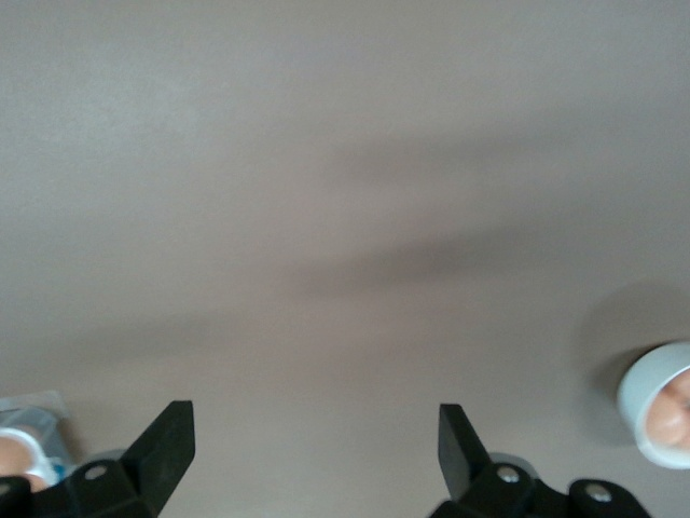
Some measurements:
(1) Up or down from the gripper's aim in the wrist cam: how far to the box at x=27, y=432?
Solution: Down by 110 mm
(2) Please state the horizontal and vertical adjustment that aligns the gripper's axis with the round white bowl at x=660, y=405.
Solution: Right by 290 mm; down by 91 mm
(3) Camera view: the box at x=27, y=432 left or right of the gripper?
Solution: Left
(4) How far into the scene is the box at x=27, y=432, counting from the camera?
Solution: Approx. 357 mm
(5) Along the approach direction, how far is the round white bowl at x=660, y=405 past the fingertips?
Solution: Approx. 191 mm
